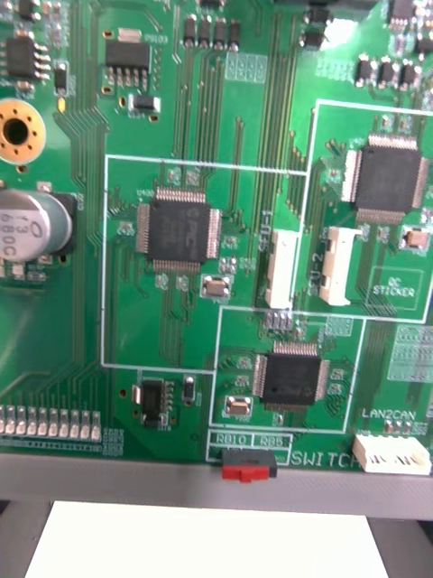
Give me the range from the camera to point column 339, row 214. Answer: About 0.059 metres.
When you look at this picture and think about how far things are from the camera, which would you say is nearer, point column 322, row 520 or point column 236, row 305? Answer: Point column 236, row 305.
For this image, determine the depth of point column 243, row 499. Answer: About 0.071 metres.
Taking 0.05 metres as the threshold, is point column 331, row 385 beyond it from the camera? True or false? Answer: True.
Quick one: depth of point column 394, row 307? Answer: About 0.062 metres.
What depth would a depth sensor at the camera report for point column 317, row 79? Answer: About 0.054 metres.
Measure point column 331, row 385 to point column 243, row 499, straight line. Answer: About 0.030 metres.
